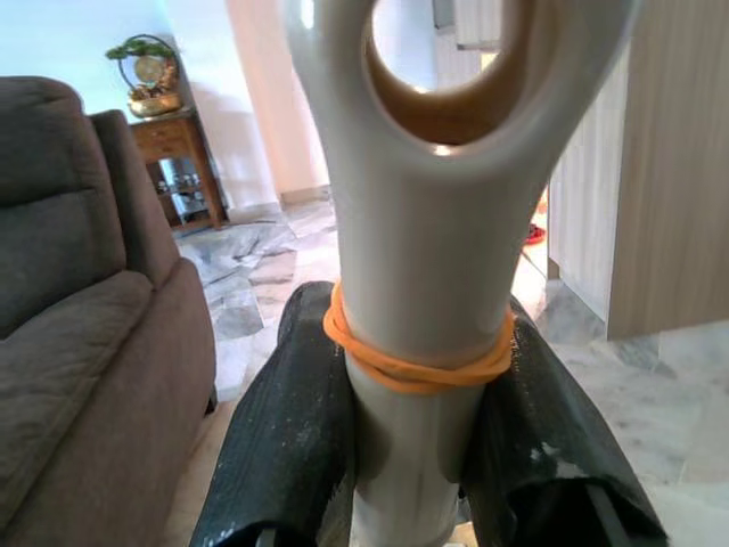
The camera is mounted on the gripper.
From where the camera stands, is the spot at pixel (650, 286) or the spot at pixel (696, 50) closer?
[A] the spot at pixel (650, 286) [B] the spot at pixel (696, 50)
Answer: [B]
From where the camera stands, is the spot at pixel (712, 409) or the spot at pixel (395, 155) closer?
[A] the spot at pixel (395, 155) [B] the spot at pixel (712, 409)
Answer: [A]
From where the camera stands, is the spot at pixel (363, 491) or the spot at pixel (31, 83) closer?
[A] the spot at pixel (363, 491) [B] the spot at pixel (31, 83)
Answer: [A]
